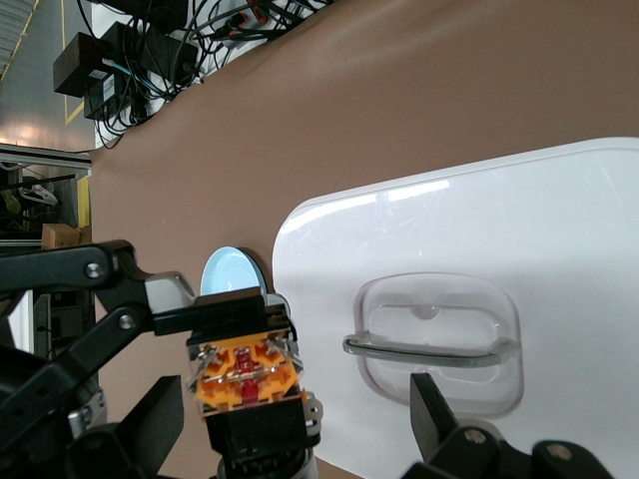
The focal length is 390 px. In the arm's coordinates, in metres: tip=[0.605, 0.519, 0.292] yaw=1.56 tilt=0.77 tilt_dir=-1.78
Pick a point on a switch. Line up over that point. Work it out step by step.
Switch: pixel (244, 370)
Going straight down, the gripper lands at: (296, 381)
Gap right in the image ≈ -0.008 m
Gap up in the image ≈ 0.008 m
Image right, in the arm's axes = (cos(yaw), sin(yaw)) = (cos(1.56), sin(1.56)) = (0.011, 1.000)
Image up, in the arm's axes = (-sin(yaw), cos(yaw)) = (-1.000, 0.011)
Move = gap right × image right + gap up × image up = -0.008 × (0.011, 1.000) + 0.008 × (-1.000, 0.011) = (-0.008, -0.008) m
Goal = tip + move = (0.605, 0.519) + (-0.008, -0.008) = (0.597, 0.511) m
Distance to move = √((-0.008)² + (-0.008)²) = 0.011 m
Lined up before the move (within 0.02 m)? 0.011 < 0.02, so yes
